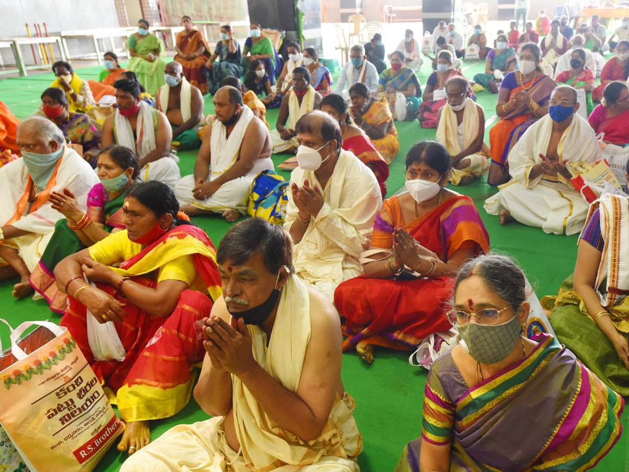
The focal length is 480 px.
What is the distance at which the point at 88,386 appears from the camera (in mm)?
2047

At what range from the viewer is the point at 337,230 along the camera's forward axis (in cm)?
307

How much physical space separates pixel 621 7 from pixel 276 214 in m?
21.2

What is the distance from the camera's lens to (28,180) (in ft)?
12.5

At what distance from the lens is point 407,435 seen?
2.19 meters

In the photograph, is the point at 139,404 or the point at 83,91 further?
the point at 83,91

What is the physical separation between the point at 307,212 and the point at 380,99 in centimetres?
406

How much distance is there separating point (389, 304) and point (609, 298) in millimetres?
1049

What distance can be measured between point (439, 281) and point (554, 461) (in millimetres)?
1241

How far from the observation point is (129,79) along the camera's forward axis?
513 centimetres

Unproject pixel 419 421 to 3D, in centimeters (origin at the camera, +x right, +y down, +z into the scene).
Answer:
(50, 87, 228)

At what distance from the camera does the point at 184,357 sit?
2.36 meters

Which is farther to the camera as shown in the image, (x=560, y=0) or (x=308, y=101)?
(x=560, y=0)

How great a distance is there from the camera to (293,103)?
688 centimetres

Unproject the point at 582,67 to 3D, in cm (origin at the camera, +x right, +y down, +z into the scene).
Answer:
(434, -273, 784)

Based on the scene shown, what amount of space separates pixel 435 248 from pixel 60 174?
2.87 meters

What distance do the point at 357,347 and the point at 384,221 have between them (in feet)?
2.42

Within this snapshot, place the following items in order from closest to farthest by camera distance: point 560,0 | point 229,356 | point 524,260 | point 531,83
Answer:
point 229,356 < point 524,260 < point 531,83 < point 560,0

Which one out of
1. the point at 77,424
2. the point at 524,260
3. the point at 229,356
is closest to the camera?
the point at 229,356

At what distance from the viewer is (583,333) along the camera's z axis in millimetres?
2328

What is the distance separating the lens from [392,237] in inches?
109

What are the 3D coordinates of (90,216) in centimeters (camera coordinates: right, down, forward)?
(-162, -14, 350)
